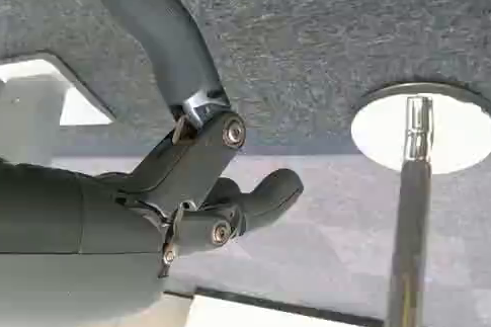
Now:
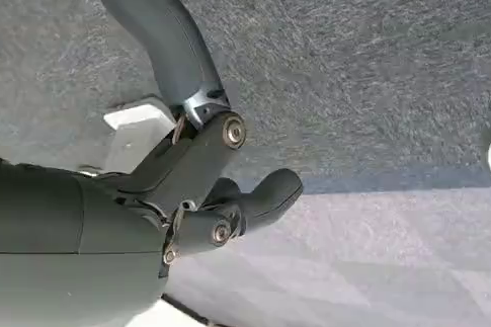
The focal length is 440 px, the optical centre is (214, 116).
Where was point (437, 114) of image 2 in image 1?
[314, 88]
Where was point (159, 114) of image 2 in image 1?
[53, 70]
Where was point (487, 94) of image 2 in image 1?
[354, 74]
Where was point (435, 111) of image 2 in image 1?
[312, 86]
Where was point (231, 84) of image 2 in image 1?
[128, 45]
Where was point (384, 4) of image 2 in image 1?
out of view
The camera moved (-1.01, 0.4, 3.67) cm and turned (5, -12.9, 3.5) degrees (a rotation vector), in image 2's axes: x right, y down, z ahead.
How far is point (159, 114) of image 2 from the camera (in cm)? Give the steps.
Same point in image 1: (53, 70)
Lens distortion: small
Corrected for the turn = (53, 70) rotated by (-5, 12.9, -3.5) degrees = (158, 117)
Disparity in y = 117 − 114 = 3 px, too small to triangulate
Depth ≈ 95.2 cm
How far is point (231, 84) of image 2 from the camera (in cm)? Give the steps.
Same point in image 1: (128, 45)
Lens distortion: small
Corrected for the turn = (128, 45) rotated by (-5, 12.9, -3.5) degrees = (226, 87)
Disparity in x = 226 − 231 = -5 px, too small to triangulate
Depth ≈ 87.7 cm
